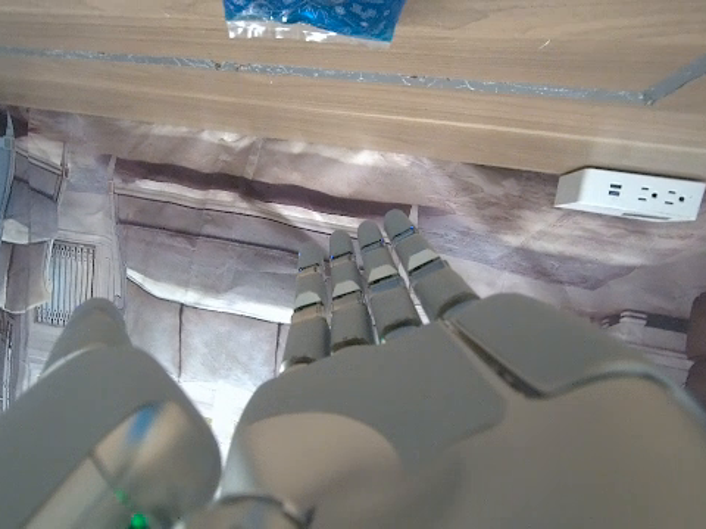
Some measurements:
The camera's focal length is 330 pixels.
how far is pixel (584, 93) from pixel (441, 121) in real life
about 13.7 cm
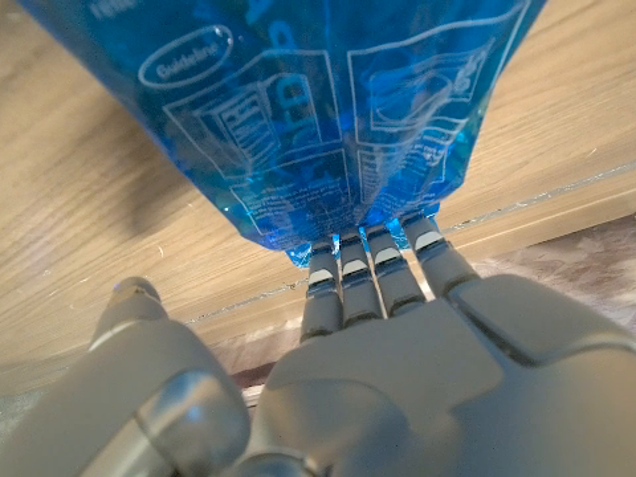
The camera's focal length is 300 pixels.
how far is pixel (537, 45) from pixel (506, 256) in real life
about 46.9 cm
